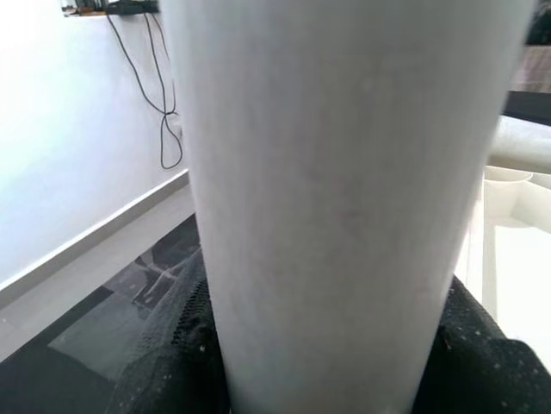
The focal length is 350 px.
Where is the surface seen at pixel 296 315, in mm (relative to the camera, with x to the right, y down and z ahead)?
(3, 18, 56)

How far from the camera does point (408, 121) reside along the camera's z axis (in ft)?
0.139

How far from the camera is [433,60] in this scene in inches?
1.55

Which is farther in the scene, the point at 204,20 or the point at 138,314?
the point at 138,314

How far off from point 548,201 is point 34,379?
14.44 inches

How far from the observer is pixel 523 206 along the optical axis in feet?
0.926

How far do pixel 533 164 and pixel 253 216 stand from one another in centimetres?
34.1

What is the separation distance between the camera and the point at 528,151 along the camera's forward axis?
30.2 cm

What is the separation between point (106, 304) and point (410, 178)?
25.2cm

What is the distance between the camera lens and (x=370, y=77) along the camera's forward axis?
1.59 inches

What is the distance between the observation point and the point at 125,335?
221mm

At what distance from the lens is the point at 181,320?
0.062m

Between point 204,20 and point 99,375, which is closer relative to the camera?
point 204,20

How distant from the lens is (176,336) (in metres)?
0.060

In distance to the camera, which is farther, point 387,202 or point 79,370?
point 79,370

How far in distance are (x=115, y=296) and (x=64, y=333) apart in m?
0.038

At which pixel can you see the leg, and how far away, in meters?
(344, 172), 0.046 meters

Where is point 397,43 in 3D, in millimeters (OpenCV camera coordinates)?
(13, -18, 38)
